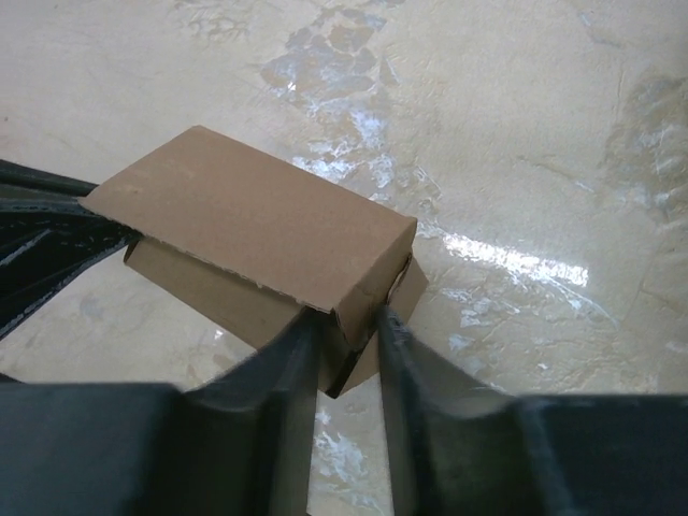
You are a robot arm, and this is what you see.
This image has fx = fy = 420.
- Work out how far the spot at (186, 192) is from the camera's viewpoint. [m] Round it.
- 0.15 m.
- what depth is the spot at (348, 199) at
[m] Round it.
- 0.15 m.
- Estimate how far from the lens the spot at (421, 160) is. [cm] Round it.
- 26 cm.
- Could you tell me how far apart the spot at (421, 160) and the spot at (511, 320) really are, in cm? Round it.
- 11 cm.
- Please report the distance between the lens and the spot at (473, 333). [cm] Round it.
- 24 cm.
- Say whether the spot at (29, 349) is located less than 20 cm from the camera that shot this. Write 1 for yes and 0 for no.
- 0
